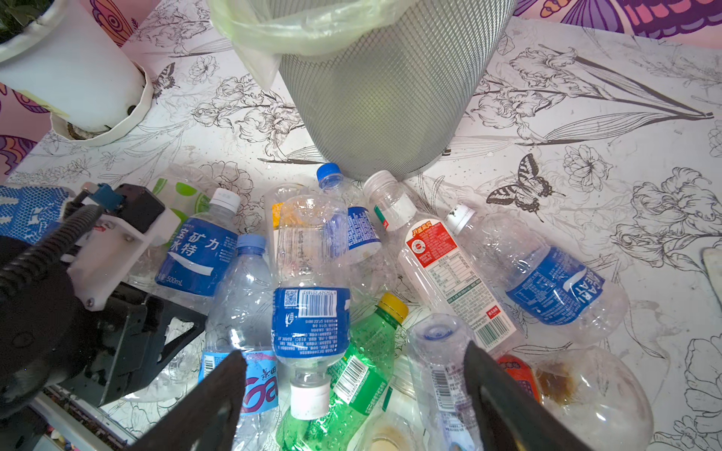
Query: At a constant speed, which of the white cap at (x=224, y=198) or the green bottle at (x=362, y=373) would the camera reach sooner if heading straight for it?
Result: the green bottle
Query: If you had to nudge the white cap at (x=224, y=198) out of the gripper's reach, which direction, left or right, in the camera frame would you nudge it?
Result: left
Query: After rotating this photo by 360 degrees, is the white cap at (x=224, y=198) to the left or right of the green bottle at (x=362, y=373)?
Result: left
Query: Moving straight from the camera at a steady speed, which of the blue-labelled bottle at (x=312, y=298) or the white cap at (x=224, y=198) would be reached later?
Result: the white cap
